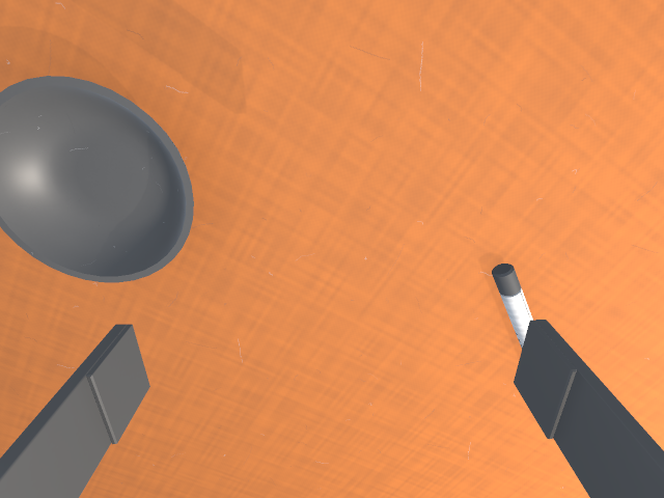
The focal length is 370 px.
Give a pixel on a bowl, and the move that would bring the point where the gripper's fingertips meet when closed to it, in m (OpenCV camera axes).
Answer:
(90, 181), offset (-0.104, -0.056, 0.065)

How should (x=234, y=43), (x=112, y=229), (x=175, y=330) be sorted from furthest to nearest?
(x=175, y=330)
(x=112, y=229)
(x=234, y=43)

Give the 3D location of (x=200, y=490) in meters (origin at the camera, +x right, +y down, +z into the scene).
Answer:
(-0.091, 0.167, 0.257)

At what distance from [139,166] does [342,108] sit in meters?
0.090

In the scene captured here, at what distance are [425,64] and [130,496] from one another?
323 millimetres

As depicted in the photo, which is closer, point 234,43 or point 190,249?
point 234,43

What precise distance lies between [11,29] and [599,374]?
0.331 meters

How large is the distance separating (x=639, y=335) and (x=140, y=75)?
284 millimetres

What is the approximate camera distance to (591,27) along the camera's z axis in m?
0.144

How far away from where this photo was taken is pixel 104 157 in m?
0.156

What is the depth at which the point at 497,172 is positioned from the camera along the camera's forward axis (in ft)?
0.550

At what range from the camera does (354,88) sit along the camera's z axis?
0.151m

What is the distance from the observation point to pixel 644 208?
0.177 meters

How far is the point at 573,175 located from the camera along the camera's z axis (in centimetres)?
16.9

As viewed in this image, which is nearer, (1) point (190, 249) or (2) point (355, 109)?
(2) point (355, 109)

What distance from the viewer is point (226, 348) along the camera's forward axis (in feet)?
0.673

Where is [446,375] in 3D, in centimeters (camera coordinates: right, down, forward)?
(6.8, 7.4, 21.8)

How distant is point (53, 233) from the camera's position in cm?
15.9
